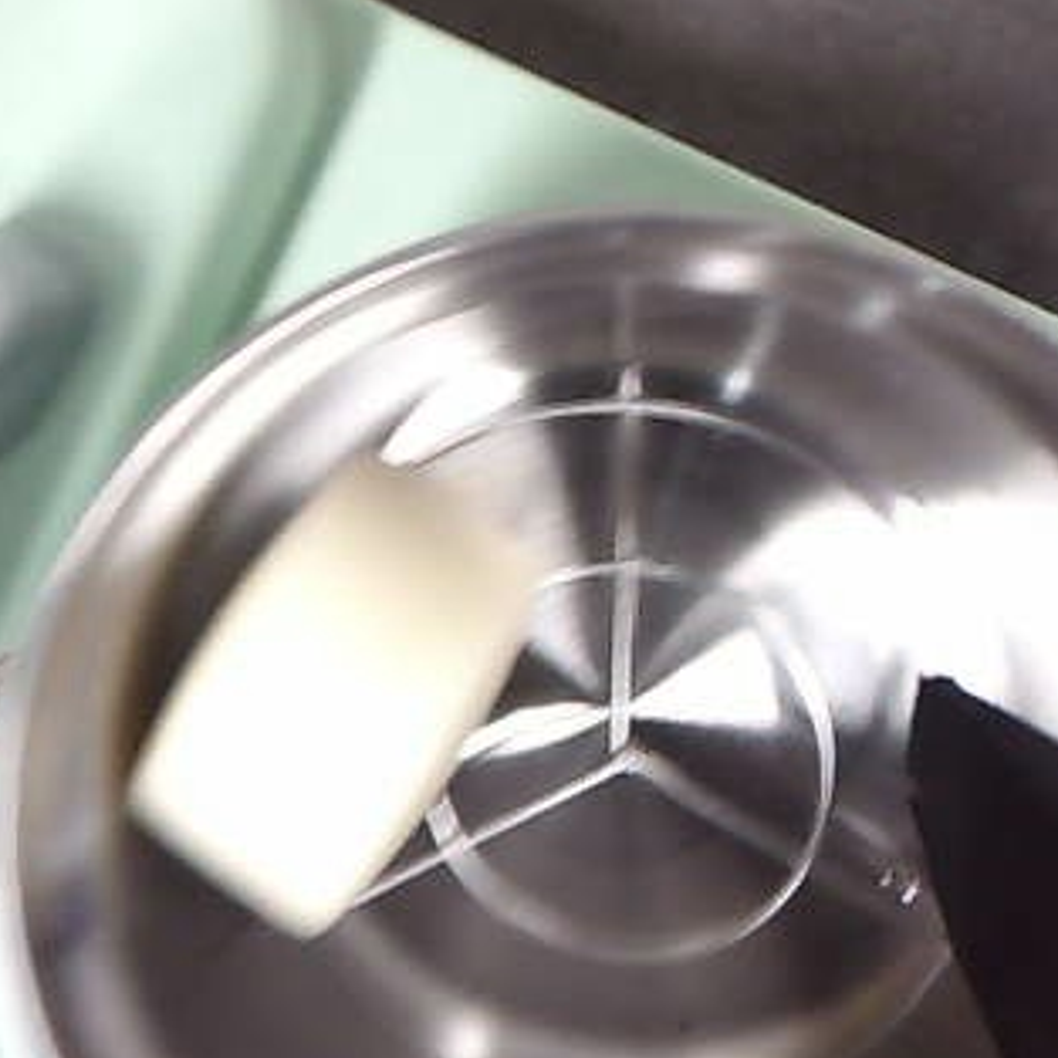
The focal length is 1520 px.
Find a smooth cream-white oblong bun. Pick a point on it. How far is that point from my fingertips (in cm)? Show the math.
Where the fingertips would meet: at (394, 733), depth ~ 12.3 cm
Smooth cream-white oblong bun: at (329, 694), depth ~ 19.1 cm
Forward = object depth - fingertip depth = 19.1 - 12.3 = 6.8 cm
Right of the fingertips ~ -0.8 cm
Down from the fingertips ~ 1.1 cm
Straight-line distance = sqrt(forward**2 + right**2 + down**2) = sqrt(6.8**2 + (-0.8)**2 + 1.1**2) = 6.9 cm
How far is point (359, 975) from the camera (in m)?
0.222
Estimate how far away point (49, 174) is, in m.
0.230
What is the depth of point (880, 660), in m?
0.213
